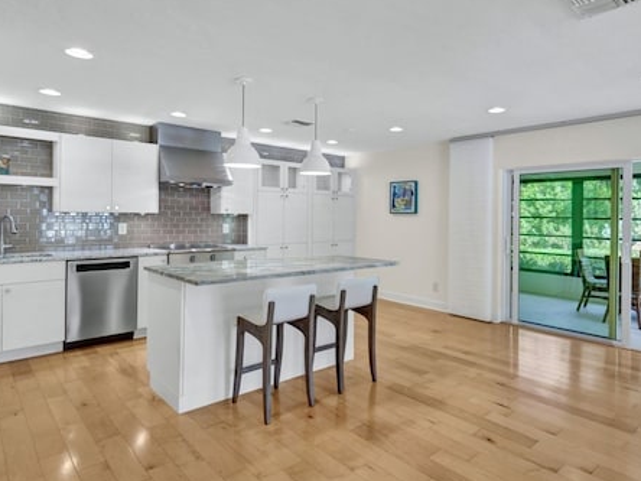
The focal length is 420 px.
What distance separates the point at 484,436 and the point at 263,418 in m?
1.42

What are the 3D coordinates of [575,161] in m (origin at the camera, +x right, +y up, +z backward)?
(2.86, 0.89, -4.54)

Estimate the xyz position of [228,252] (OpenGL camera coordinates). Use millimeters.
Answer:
(-1107, -136, -5321)

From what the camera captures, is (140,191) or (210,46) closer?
(210,46)

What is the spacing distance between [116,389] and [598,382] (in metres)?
3.86

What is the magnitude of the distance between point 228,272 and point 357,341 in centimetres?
203

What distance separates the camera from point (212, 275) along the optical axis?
9.64ft

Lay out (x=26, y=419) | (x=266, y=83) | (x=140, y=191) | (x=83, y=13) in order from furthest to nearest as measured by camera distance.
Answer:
(x=140, y=191), (x=266, y=83), (x=26, y=419), (x=83, y=13)

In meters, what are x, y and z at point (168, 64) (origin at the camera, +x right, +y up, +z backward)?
(-1.10, 1.29, -3.15)

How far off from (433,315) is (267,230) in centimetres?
262

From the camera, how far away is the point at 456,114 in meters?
4.39

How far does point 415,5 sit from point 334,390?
8.84 feet

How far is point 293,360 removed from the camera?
11.9ft

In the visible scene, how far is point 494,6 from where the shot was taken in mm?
2105

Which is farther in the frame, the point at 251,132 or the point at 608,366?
the point at 251,132

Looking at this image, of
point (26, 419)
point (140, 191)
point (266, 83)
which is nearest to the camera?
point (26, 419)

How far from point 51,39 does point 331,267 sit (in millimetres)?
2423

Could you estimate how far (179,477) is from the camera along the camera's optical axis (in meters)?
2.27

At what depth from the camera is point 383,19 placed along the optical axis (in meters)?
2.30

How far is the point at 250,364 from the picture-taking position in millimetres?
3269

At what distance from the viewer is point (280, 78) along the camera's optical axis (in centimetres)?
337

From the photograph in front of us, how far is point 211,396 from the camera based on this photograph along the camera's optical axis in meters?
3.14

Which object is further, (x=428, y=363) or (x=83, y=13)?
(x=428, y=363)
